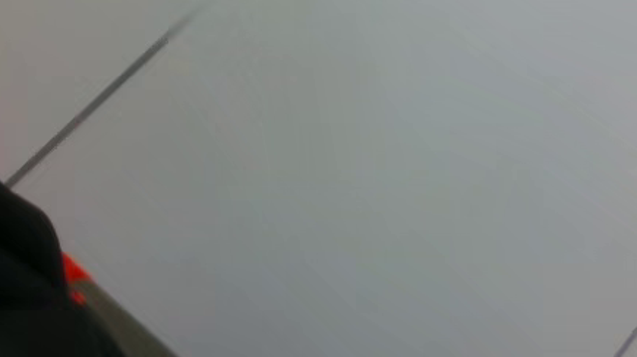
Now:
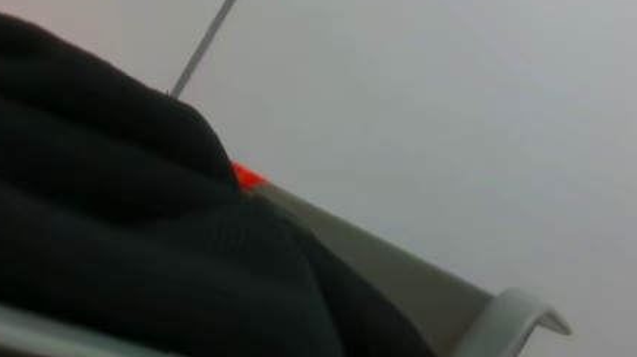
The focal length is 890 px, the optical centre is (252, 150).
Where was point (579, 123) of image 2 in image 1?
[381, 285]
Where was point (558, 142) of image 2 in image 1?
[360, 298]
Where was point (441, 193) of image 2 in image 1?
[247, 320]
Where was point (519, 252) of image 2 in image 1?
out of view
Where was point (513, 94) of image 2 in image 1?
[332, 245]
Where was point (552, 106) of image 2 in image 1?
[363, 264]
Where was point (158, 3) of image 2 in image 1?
[35, 81]
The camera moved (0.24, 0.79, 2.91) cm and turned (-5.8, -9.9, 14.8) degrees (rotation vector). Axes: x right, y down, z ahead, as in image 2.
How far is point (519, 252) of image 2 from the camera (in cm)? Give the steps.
Same point in image 1: out of view, so can't triangulate
Depth ~ 45.9 cm
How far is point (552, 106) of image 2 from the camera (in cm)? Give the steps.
Same point in image 1: (363, 264)
Lens distortion: small
With the camera's turn undone = (363, 264) rotated by (5.8, 9.9, -14.8) degrees = (536, 123)
Shift in y = 123 - 106 = 17 px
Pixels from centre = 123 - 150 = -27 px
Depth = (focal length * move down - pixels from centre * move ahead) / shift = (890 * 0.79 - (-27) * 2.91) / 17 = (703.1 - (-78.57)) / 17 = 781.67 / 17 = 46.0 cm
